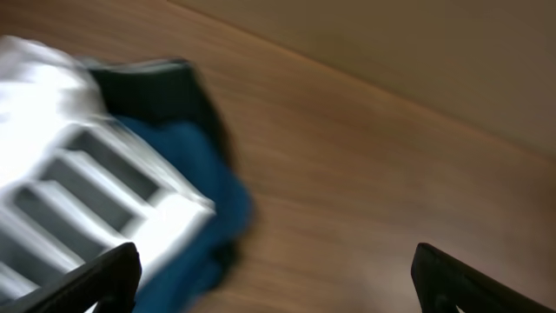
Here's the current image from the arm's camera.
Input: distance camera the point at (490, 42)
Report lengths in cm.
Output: Roughly 36.6 centimetres from the viewpoint.
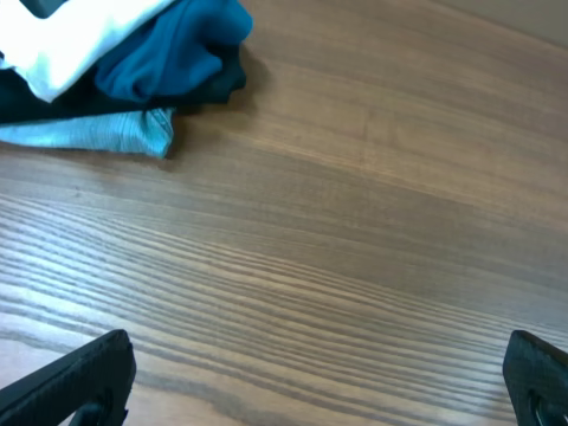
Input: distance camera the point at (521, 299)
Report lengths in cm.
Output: Roughly 38.0 centimetres from the viewpoint.
